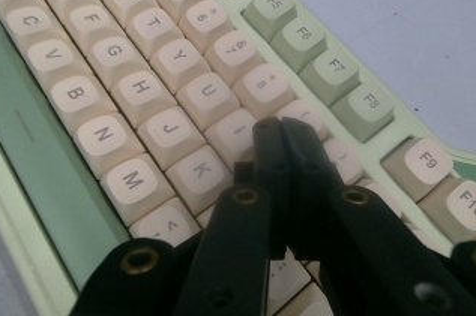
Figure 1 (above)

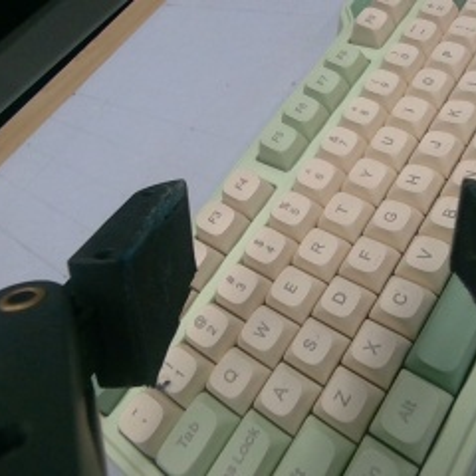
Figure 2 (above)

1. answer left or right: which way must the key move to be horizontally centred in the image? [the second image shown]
left
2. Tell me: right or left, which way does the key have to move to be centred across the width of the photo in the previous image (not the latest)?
right
